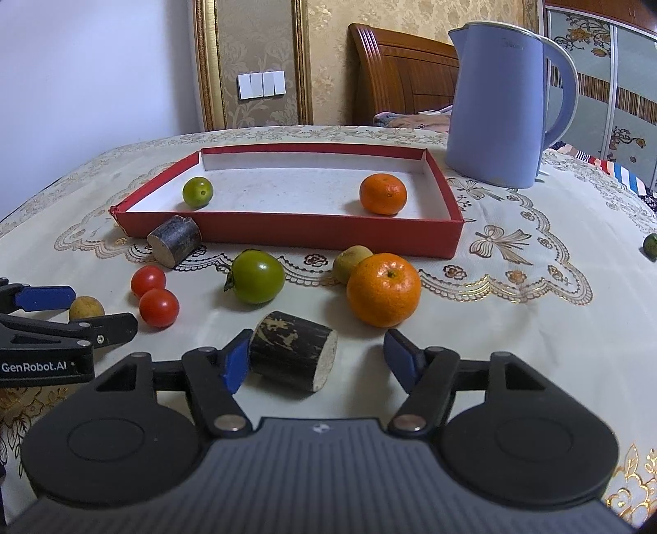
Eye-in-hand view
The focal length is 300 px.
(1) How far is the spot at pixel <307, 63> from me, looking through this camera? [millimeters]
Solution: 974
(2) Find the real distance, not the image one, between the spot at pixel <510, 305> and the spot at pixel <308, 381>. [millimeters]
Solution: 149
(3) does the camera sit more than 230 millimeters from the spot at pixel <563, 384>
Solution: no
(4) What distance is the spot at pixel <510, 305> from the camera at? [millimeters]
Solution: 181
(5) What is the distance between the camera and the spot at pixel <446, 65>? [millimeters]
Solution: 1295
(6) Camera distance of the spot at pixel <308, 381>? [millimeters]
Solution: 130
